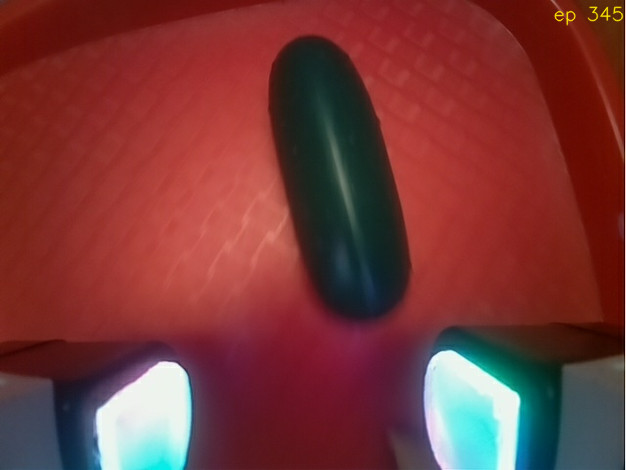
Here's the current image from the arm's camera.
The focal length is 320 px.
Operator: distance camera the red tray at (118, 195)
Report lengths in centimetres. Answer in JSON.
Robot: {"estimate_cm": 9.6}
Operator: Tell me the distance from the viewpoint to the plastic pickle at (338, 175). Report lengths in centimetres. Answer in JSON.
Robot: {"estimate_cm": 8.0}
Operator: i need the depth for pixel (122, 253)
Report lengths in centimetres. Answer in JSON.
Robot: {"estimate_cm": 9.4}
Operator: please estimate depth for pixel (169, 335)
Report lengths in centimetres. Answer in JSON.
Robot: {"estimate_cm": 9.2}
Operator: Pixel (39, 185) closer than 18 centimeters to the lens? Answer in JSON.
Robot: {"estimate": true}
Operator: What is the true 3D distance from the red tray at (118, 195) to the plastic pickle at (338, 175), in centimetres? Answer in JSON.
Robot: {"estimate_cm": 6.7}
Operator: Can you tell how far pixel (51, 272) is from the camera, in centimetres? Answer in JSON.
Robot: {"estimate_cm": 9.3}
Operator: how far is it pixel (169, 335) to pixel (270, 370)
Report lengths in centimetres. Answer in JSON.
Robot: {"estimate_cm": 3.1}
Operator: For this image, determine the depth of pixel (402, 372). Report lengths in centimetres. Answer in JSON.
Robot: {"estimate_cm": 9.3}
